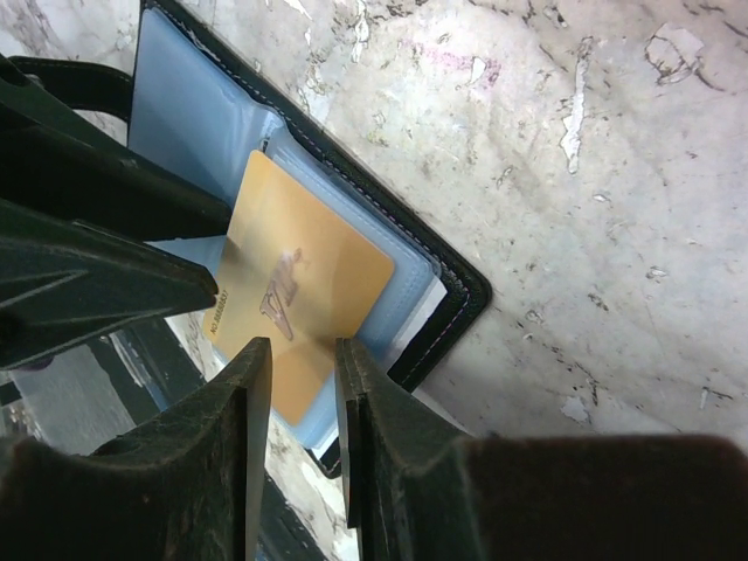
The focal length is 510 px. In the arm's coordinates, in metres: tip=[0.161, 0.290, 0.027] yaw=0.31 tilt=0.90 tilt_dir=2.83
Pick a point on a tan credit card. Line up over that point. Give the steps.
Tan credit card: at (305, 274)
Where the gripper would land: (322, 337)
Gap right in the picture ~ -0.007 m
Gap up in the picture ~ 0.019 m
Picture right, in the arm's axes = (cos(yaw), sin(yaw)) = (cos(0.31), sin(0.31)) = (0.952, 0.305)
Picture up, in the arm's axes = (-sin(yaw), cos(yaw)) = (-0.305, 0.952)
Move = gap right * picture right + gap up * picture up = -0.007 * (0.952, 0.305) + 0.019 * (-0.305, 0.952) = (-0.012, 0.016) m
Goal = tip + move = (0.161, 0.290) + (-0.012, 0.016) = (0.149, 0.306) m
Length of the move = sqrt((-0.012)**2 + 0.016**2) = 0.02000 m
Lined up before the move (within 0.02 m)? 0.02000 >= 0.02, so no
